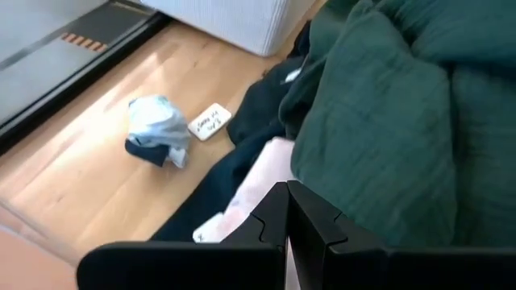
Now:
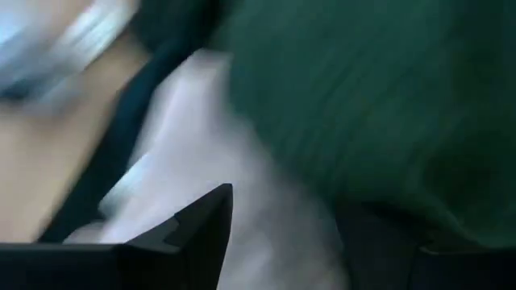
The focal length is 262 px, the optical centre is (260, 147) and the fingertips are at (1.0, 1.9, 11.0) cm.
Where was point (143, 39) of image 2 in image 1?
[235, 133]
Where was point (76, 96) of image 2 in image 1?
[185, 161]
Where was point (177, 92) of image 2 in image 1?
[271, 149]
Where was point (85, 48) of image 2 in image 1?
[199, 133]
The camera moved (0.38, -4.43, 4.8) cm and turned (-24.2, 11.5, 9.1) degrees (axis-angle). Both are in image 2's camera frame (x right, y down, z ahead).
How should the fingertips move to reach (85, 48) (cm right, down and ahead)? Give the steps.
In image 1: (199, 133)
Lens distortion: small, but the point shifts too little to triangulate reliably
Depth by eye ≈ 23.4 cm
Right of the camera ≈ -15.8 cm
Down from the camera ≈ -8.9 cm
Offset = (right, down, depth) − fingertips = (-15.8, -8.9, 23.4) − (1.0, 1.9, 11.0) = (-16.8, -10.8, 12.4) cm
Between the fingers? no
